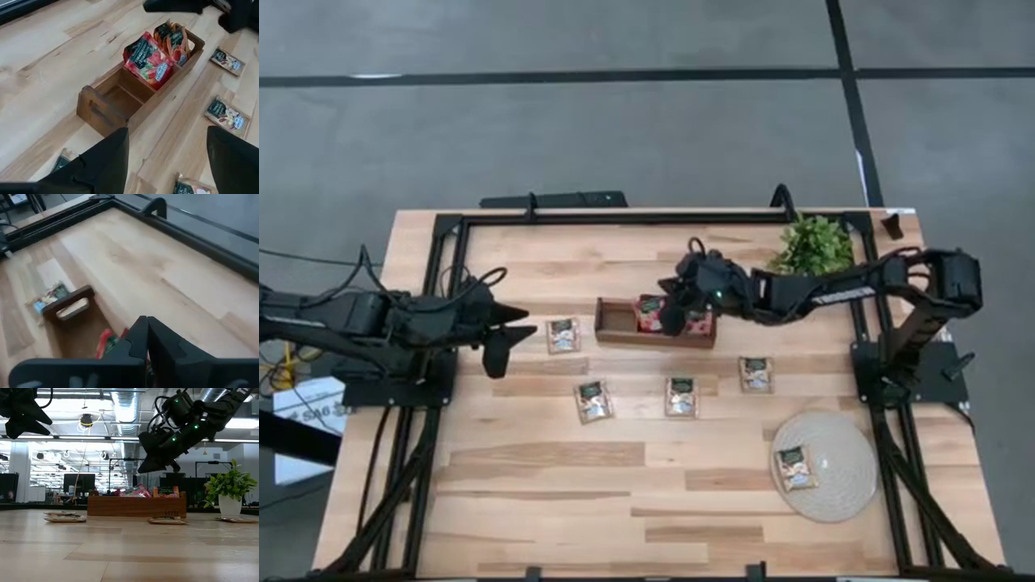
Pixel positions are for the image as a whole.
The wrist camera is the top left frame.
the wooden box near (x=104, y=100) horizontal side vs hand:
Left
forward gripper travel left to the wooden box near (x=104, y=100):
6.8 in
